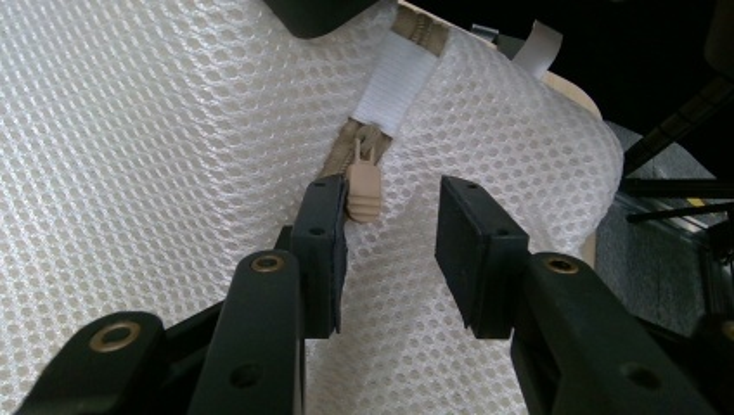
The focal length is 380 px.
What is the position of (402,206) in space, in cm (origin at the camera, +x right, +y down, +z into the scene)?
(1.5, 0.0, 14.9)

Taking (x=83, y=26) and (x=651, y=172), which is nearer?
(x=83, y=26)

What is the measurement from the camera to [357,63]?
146 millimetres

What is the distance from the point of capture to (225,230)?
0.464ft

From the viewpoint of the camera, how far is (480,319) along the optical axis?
0.083 meters

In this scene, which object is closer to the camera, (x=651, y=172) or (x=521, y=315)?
(x=521, y=315)

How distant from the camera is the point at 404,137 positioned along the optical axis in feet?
0.486

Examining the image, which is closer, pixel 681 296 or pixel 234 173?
pixel 234 173

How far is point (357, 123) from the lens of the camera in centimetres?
15.0

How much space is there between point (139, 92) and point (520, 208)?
0.157m

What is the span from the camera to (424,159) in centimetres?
15.0

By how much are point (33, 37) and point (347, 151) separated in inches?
5.20

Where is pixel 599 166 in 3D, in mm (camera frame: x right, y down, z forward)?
(95, -16, 151)

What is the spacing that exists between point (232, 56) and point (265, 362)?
0.121 metres

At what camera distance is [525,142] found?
0.151 m

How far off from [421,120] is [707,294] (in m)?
1.301

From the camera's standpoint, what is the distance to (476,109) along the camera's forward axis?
0.149 m

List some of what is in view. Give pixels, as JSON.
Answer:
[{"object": "mesh", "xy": [130, 130]}]
